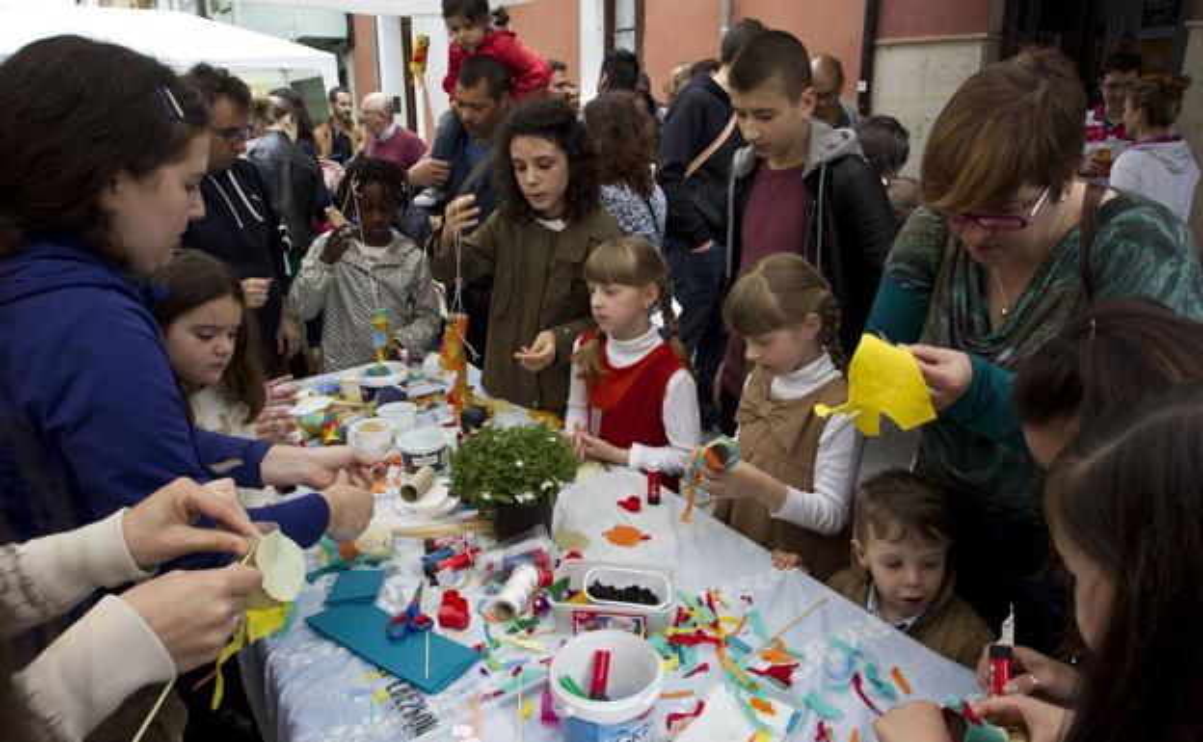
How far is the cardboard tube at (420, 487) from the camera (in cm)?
182.6
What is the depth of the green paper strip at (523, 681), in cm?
128.9
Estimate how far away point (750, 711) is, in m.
1.207
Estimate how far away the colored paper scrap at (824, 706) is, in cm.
123.3
